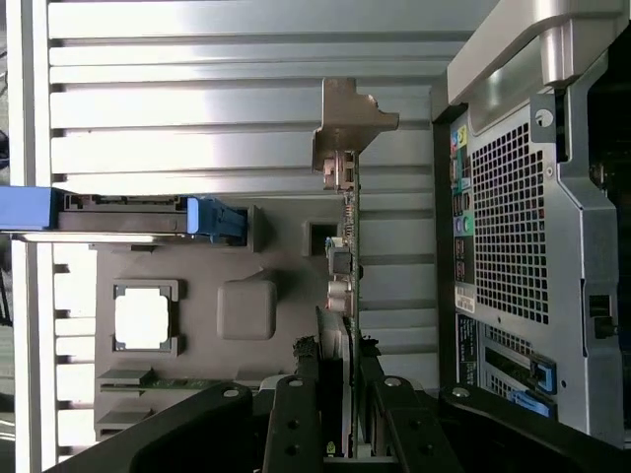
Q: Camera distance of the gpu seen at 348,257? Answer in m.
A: Its depth is about 0.153 m.
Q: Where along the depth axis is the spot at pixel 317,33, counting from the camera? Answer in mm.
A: I'd say 343 mm.
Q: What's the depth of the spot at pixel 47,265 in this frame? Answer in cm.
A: About 33.8 cm from the camera.
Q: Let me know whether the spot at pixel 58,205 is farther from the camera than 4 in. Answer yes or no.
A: Yes.
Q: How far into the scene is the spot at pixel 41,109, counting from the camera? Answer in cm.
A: It's 34.1 cm away.
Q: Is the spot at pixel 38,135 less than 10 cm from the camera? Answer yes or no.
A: No.
